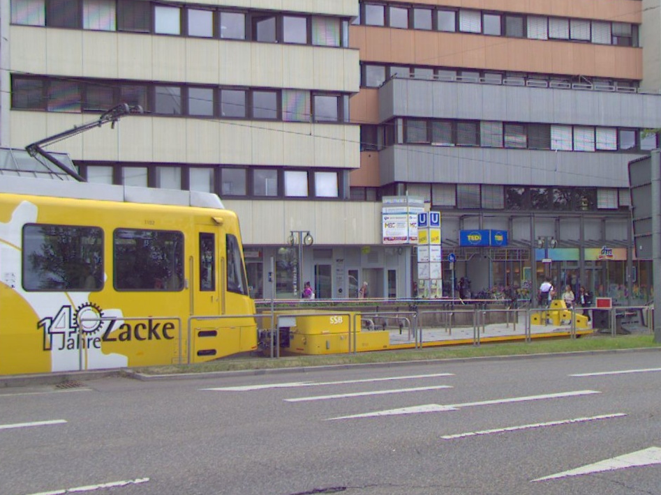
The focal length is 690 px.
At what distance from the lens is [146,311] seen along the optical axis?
43.3 feet

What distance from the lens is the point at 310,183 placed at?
35.6m

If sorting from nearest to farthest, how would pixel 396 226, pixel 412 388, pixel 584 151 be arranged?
1. pixel 412 388
2. pixel 396 226
3. pixel 584 151

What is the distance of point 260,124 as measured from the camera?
113 ft

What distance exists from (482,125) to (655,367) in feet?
106

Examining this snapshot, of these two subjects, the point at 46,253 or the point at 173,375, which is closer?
the point at 173,375

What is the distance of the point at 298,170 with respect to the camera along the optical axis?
35572 millimetres

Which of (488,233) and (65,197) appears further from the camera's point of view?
(488,233)

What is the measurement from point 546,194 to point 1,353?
3931cm

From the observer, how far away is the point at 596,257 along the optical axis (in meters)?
45.7

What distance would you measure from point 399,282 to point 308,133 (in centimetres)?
981

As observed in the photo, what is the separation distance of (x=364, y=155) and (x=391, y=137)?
2.25 meters

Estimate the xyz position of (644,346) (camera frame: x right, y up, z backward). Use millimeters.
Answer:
(8163, -2511, -18645)

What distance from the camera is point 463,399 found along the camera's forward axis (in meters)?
9.12

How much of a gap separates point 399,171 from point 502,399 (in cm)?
3327

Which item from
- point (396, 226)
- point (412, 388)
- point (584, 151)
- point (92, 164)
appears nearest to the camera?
point (412, 388)

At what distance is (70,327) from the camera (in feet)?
40.3

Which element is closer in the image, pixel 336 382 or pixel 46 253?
pixel 336 382

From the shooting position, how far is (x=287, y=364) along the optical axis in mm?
13129

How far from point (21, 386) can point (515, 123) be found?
42.5m

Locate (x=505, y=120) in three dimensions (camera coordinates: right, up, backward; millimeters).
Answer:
(10890, 7616, -44351)

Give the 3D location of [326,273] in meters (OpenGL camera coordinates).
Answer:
(-0.31, -1.63, -44.40)

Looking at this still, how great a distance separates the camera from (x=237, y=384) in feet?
34.2
